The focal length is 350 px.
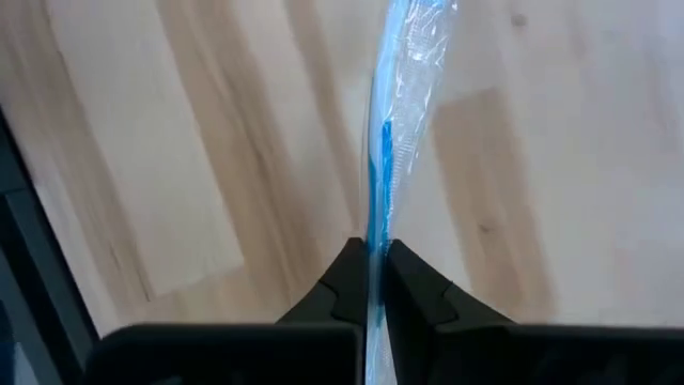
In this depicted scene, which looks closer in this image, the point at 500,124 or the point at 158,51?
the point at 158,51

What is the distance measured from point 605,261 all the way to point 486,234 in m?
0.070

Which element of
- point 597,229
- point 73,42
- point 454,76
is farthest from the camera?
point 597,229

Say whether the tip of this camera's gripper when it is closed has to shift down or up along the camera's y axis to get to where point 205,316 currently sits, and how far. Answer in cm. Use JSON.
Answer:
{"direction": "down", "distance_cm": 2.5}

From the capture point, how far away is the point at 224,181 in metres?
0.124

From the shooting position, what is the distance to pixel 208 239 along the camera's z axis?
0.405 ft

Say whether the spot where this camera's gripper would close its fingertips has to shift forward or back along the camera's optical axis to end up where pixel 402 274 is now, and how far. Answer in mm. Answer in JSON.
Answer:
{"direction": "back", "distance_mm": 30}

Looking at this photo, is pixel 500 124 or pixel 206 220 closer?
pixel 206 220

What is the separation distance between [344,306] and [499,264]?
4.49 inches

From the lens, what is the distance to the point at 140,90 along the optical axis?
0.116 m

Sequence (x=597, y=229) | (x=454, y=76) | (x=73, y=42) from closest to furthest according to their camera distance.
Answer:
(x=73, y=42)
(x=454, y=76)
(x=597, y=229)

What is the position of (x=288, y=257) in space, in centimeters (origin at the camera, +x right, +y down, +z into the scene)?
(-2.0, 2.4, 13.1)

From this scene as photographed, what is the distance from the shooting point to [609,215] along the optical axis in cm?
16.8

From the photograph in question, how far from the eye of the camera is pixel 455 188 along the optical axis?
0.147 meters

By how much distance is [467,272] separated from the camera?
0.493 feet

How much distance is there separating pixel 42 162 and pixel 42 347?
0.196 ft

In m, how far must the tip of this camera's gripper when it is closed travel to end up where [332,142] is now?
0.047

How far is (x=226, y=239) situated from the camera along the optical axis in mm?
125

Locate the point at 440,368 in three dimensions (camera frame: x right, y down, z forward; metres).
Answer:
(0.016, 0.028, 0.056)

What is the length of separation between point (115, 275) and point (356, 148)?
95mm

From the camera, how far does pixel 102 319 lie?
11.6 centimetres

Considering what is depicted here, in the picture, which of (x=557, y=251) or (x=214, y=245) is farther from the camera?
(x=557, y=251)

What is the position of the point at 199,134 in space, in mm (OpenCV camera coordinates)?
(-50, -21, 121)

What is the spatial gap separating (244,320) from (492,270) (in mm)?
106

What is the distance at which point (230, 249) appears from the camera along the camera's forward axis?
0.125 metres

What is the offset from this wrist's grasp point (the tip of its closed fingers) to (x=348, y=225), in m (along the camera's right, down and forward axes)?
(-0.008, -0.006, 0.027)

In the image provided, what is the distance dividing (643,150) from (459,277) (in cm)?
11.8
